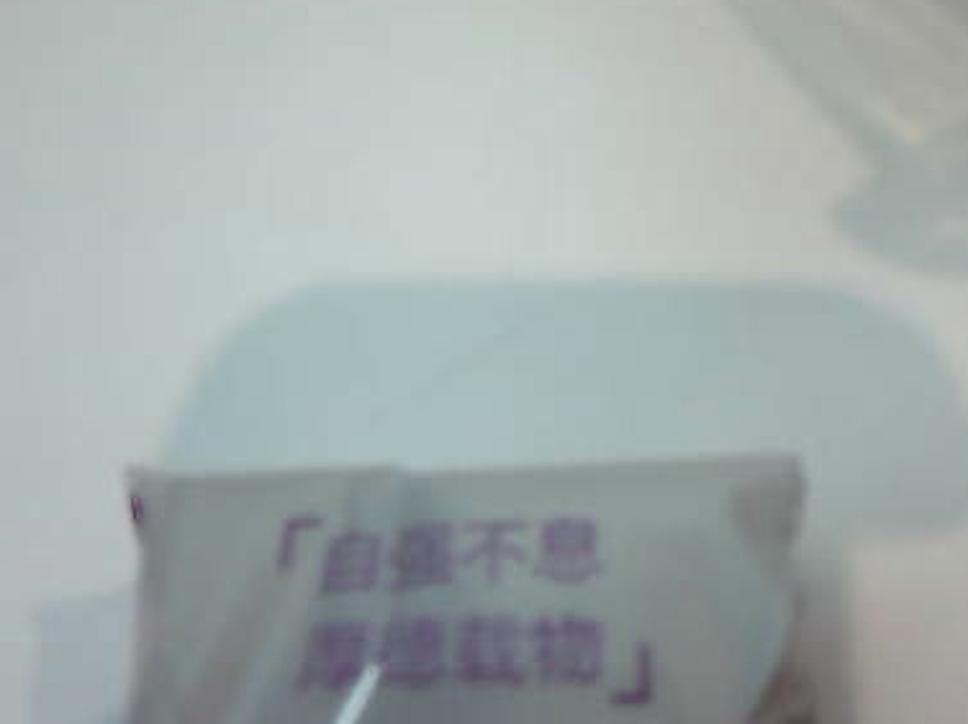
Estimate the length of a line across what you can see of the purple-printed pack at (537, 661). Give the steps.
Physical size: about 4.6 cm
Edge pixels: (139, 661), (789, 661)
Apparent size = 789 - 139 = 650 px
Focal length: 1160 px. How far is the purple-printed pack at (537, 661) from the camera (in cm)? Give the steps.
Distance = focal length * physical size / apparent size = 1160 * 4.6 / 650 = 8.2 cm
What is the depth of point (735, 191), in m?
0.138
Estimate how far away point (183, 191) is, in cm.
13.3
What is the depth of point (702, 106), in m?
0.143
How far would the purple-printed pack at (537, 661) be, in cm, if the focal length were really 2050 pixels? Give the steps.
Distance = focal length * physical size / apparent size = 2050 * 4.6 / 650 = 14.5 cm
